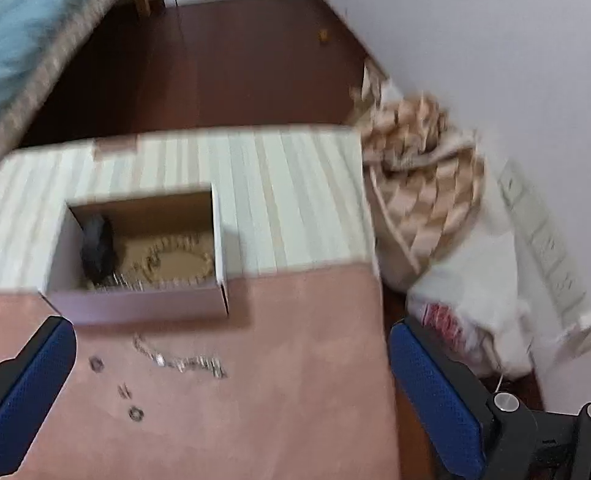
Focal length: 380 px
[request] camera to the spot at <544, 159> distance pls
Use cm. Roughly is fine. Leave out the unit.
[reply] 64
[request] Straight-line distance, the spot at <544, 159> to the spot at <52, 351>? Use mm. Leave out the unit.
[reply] 822
